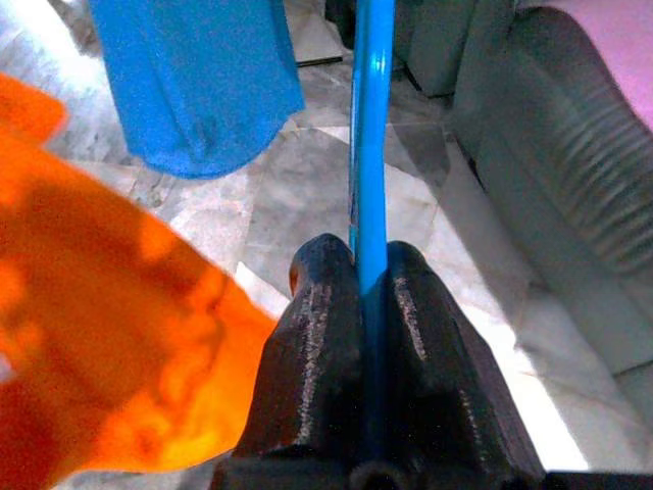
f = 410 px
Question: Relative to the camera, is point (x=302, y=229) farther off than point (x=621, y=221)?
Answer: yes

Question: camera to point (x=524, y=439) longer than camera to point (x=473, y=137)?
Answer: no

Question: How far apart are point (x=621, y=221) and point (x=524, y=439) in real space, point to point?
Answer: 64.8 centimetres

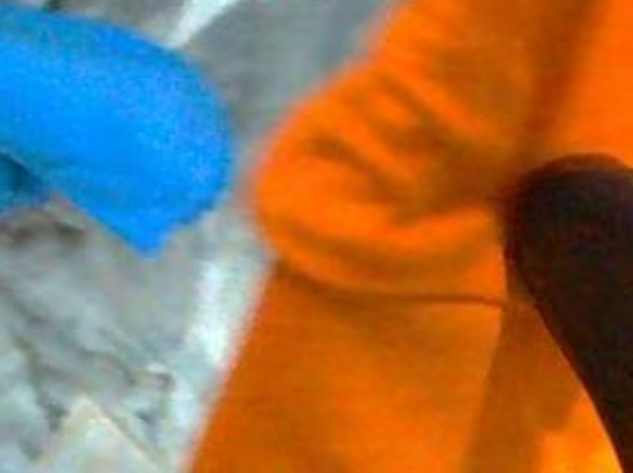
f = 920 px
Question: Relative to the camera, is point (x=162, y=328) farther off than point (x=461, y=205)?
Answer: yes

Question: camera to point (x=77, y=305) longer than camera to point (x=416, y=128)?
Answer: yes

Question: How far apart are point (x=398, y=104) and point (x=162, y=328) in real space, point to point?
Answer: 100.1 centimetres

